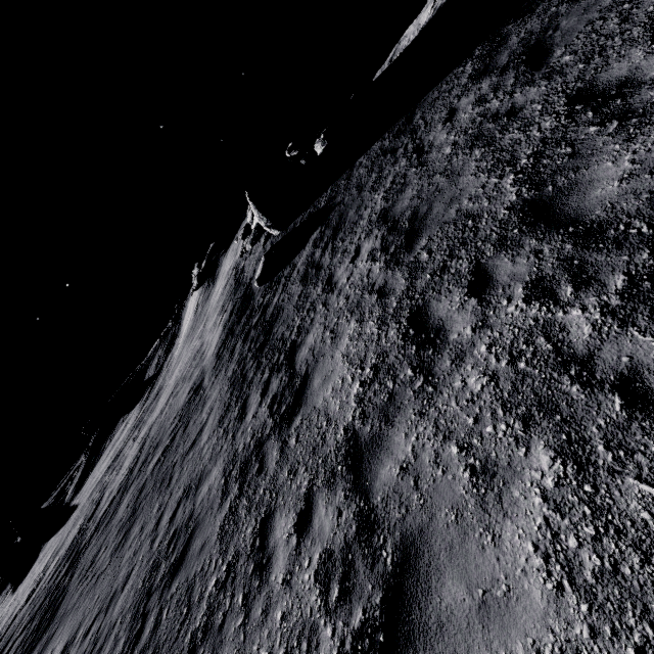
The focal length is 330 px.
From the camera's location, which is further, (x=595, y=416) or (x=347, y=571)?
(x=347, y=571)

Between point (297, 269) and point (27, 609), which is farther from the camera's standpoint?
point (27, 609)

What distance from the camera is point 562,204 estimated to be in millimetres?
4137

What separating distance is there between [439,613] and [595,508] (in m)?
1.51

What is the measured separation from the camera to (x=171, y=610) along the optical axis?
6.08m

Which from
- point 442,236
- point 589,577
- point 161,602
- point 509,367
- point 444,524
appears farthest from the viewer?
point 161,602

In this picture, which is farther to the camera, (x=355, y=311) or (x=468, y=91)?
(x=468, y=91)

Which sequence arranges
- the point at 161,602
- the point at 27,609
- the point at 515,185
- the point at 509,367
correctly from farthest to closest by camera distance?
the point at 27,609, the point at 161,602, the point at 515,185, the point at 509,367

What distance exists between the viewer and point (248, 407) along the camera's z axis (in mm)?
8672

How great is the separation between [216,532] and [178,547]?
1782mm

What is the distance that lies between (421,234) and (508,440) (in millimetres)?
4296

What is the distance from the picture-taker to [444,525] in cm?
309

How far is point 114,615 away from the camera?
26.1 feet

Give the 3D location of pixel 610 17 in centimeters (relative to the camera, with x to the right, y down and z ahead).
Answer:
(460, -501, 530)

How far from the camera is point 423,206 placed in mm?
6789

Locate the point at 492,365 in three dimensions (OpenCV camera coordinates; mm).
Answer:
(1847, 429, 3660)

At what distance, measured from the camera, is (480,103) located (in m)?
7.18

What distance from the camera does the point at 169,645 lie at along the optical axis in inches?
217

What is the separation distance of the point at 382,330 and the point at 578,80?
4.96m

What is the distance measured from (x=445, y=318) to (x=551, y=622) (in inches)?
127

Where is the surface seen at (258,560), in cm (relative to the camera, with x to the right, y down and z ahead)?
(-104, 353, 495)

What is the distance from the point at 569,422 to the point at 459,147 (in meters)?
6.31

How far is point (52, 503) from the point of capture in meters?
48.7
